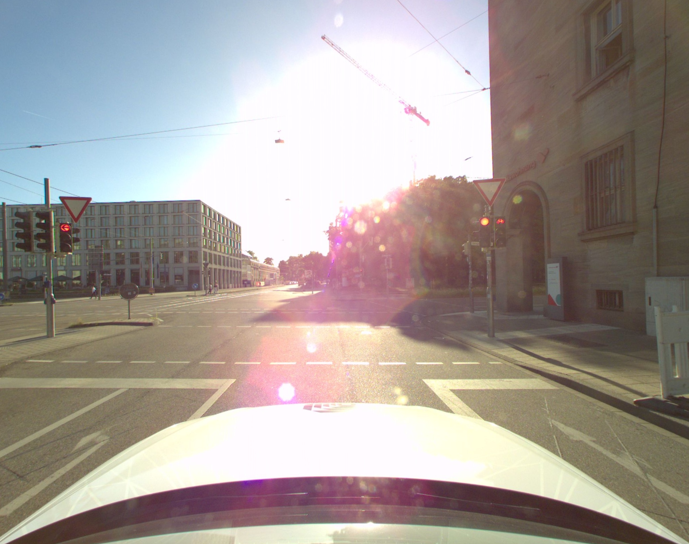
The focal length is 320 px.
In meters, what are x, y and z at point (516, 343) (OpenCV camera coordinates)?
(3.93, 1.65, 7.73)

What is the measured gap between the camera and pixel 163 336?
8.88 metres

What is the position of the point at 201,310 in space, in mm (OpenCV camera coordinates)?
(-7879, 2081, 17157)

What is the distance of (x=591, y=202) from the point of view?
966cm

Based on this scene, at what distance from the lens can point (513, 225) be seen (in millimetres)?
14035

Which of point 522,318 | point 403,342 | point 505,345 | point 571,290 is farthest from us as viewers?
point 522,318

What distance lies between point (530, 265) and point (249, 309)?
1386cm

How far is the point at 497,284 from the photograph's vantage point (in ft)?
48.5

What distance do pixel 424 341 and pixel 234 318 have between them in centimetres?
848

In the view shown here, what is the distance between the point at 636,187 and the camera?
8284 millimetres

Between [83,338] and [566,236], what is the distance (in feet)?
47.7

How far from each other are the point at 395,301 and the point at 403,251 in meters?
21.8

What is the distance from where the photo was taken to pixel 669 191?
24.7 ft

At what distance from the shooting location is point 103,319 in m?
13.7

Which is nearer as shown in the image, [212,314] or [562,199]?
[562,199]

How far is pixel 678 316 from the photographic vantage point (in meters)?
3.91

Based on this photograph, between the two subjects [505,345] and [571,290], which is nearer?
[505,345]

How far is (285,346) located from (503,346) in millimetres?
5067

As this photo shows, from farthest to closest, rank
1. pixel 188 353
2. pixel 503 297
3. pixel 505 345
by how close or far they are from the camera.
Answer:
1. pixel 503 297
2. pixel 505 345
3. pixel 188 353

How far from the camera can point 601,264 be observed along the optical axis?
9302 mm

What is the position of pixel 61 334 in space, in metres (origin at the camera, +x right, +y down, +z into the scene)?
(-8.43, 1.82, 9.04)

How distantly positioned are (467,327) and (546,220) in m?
4.55

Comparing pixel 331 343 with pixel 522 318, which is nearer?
pixel 331 343
